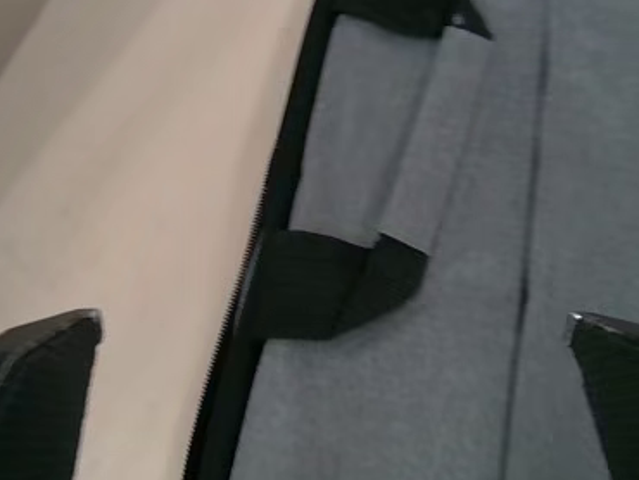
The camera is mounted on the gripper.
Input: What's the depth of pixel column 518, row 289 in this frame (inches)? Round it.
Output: The depth is 8 inches.
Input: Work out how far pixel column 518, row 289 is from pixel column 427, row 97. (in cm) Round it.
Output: They're about 7 centimeters apart.
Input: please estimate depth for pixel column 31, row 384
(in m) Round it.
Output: Estimated at 0.07 meters.
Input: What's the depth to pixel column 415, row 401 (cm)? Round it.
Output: About 19 centimeters.
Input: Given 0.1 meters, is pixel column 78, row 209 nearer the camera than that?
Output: Nope.
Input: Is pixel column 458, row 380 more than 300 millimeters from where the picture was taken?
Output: Nope.
